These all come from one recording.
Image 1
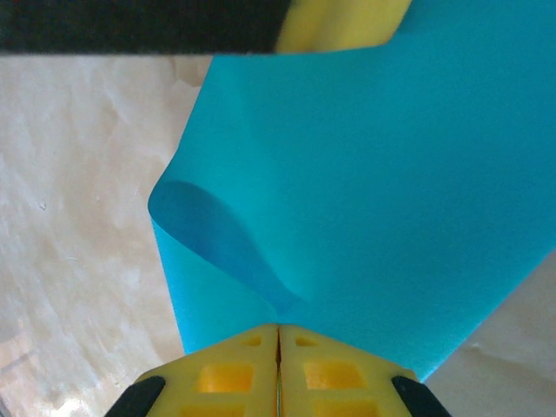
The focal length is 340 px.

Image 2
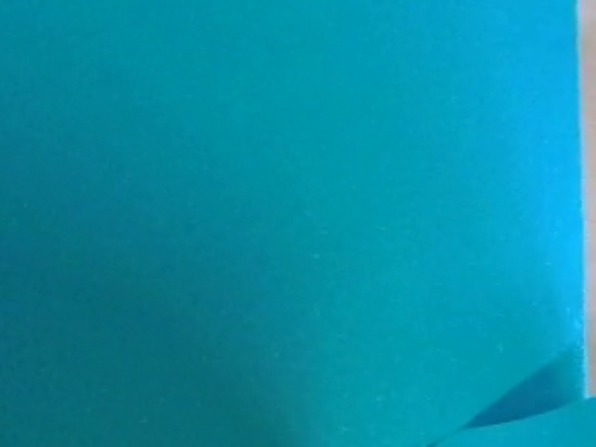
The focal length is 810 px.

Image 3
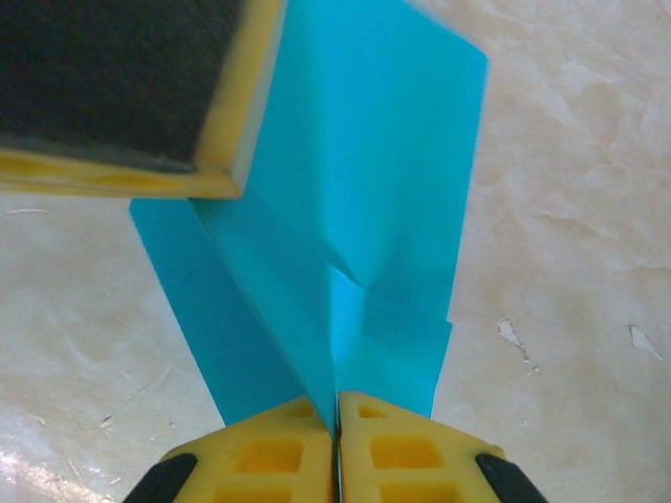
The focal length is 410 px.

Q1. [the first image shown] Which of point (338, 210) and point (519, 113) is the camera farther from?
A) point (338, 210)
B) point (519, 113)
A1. A

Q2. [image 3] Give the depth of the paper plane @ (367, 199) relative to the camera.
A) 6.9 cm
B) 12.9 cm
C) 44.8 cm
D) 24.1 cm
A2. B

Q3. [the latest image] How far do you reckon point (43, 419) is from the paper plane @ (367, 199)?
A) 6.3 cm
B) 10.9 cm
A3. B

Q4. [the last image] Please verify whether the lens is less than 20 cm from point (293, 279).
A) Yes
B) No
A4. A

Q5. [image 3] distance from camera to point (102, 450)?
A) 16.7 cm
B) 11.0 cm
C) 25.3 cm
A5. B

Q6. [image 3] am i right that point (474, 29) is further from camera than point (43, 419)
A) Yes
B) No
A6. A

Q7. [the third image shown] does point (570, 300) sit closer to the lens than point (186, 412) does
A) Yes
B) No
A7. B

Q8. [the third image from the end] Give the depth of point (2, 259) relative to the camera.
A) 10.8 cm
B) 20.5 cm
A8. B

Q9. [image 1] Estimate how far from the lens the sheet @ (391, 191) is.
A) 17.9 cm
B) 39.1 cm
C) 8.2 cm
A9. C

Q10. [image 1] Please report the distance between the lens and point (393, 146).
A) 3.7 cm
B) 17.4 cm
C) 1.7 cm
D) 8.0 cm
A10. D

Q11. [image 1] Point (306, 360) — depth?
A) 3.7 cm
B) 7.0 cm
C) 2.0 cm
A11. B

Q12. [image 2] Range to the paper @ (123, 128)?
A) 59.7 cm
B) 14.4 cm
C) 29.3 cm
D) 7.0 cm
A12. D

